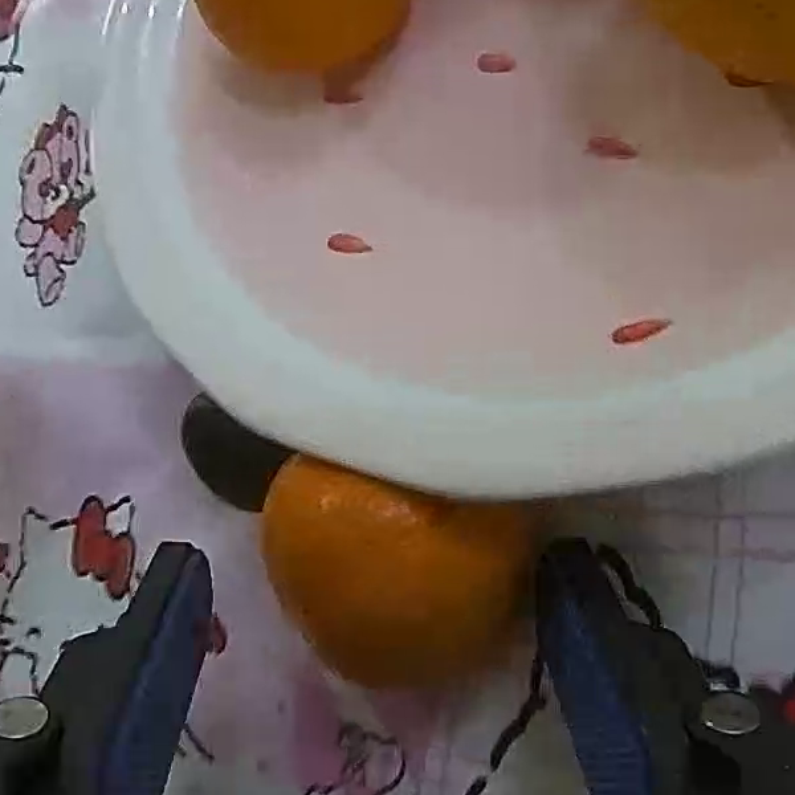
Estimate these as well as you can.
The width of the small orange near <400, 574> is 39 mm.
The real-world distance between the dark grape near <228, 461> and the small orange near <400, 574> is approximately 50 mm.
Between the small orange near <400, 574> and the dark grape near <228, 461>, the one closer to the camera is the small orange.
